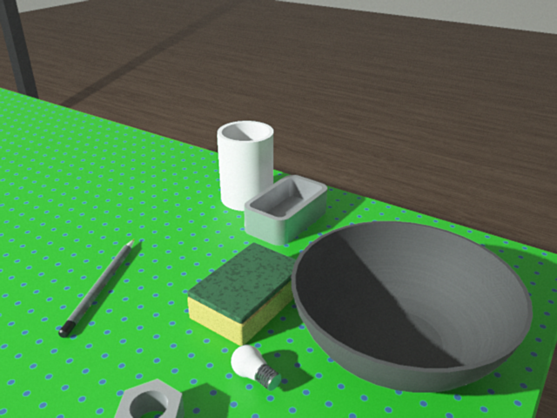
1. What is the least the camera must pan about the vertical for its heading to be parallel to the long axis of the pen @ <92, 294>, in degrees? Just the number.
11
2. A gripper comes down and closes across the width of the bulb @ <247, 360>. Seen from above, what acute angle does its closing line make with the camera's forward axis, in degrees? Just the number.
44
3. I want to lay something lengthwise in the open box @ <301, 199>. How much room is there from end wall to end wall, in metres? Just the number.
0.08
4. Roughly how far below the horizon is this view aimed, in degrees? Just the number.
31
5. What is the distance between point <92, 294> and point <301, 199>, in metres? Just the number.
0.25
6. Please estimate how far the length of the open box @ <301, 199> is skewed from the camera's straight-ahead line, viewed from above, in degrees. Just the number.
36
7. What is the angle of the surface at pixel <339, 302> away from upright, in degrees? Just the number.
52
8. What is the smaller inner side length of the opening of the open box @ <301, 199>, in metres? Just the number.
0.04
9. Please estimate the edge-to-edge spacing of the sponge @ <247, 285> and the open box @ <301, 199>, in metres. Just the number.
0.04
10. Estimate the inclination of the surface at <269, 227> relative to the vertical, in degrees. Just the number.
0
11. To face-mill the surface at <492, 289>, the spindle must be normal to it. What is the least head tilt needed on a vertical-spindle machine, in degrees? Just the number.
66
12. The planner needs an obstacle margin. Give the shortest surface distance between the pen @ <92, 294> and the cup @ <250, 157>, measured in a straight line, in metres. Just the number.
0.11
